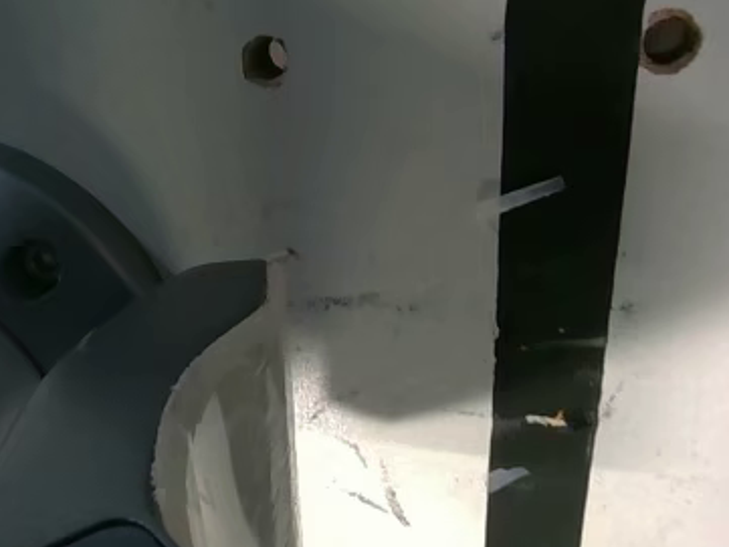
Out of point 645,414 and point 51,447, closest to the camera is point 51,447.
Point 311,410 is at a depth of 17.3cm.
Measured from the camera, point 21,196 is 15.2cm away.
